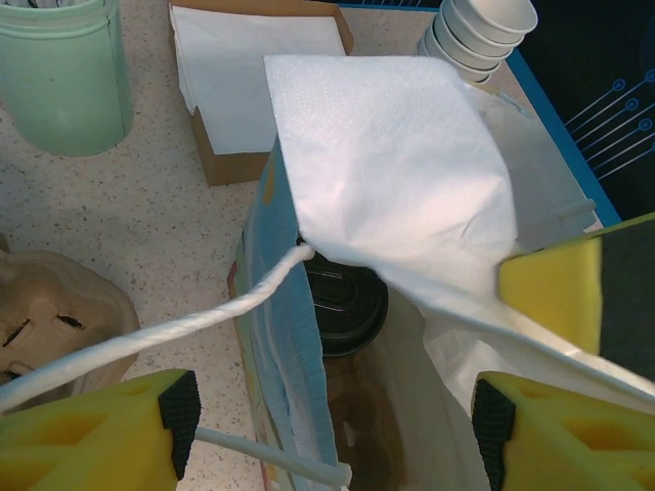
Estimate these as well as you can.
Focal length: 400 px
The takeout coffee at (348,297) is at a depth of 27 cm.
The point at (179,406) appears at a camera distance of 8 cm.
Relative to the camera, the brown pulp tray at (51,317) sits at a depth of 28 cm.
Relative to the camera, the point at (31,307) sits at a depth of 28 cm.
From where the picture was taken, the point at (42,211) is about 35 cm away.
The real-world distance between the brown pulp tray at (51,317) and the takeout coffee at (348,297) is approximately 21 cm.
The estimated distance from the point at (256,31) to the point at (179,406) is 47 cm.
